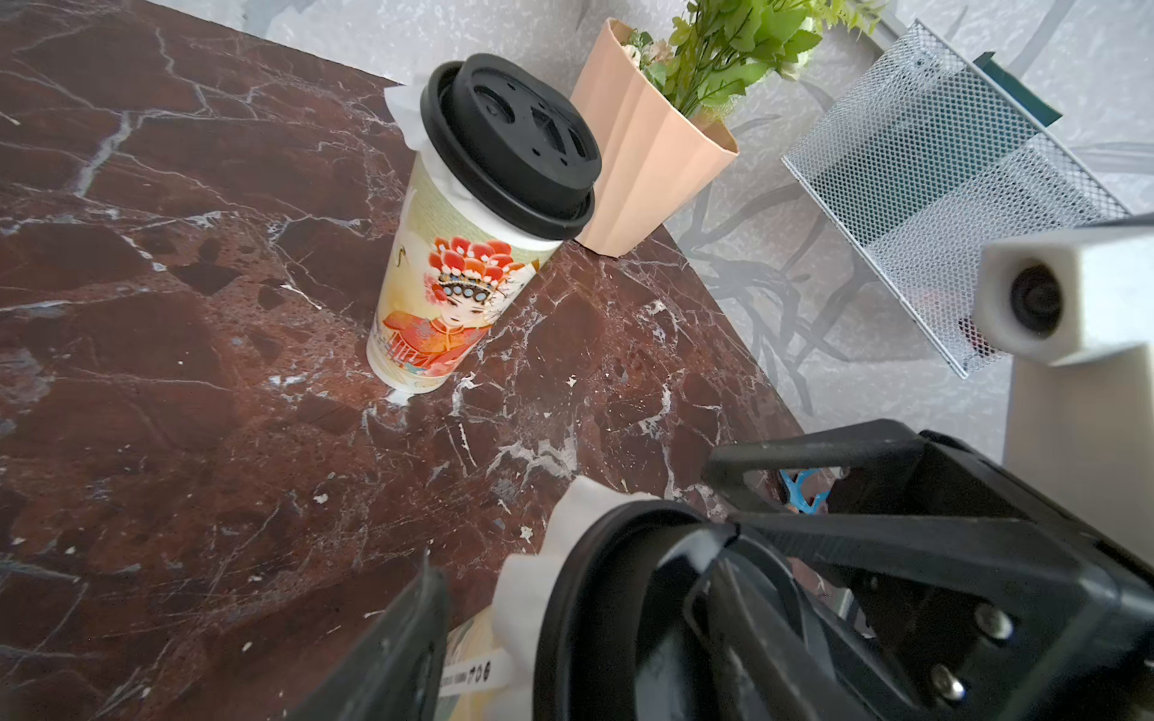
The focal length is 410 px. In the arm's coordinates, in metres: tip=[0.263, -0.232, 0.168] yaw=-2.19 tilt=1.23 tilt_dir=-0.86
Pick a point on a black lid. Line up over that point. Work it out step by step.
Black lid: pixel (511, 136)
Going straight down, the gripper lands at: (574, 588)
Gap right in the image ≈ -0.039 m
Gap up in the image ≈ 0.146 m
Image right, in the arm's axes = (cos(yaw), sin(yaw)) = (cos(-2.19), sin(-2.19)) = (-0.580, -0.814)
Image up, in the arm's axes = (-sin(yaw), cos(yaw)) = (0.814, -0.580)
Move = gap right * image right + gap up * image up = -0.039 * (-0.580, -0.814) + 0.146 * (0.814, -0.580) = (0.141, -0.053) m
Target = tip + move = (0.263, -0.232) + (0.141, -0.053) = (0.404, -0.285) m
Length of the move = sqrt(0.141^2 + (-0.053)^2) = 0.151 m
Lined up before the move (within 0.02 m)? 0.151 >= 0.02, so no
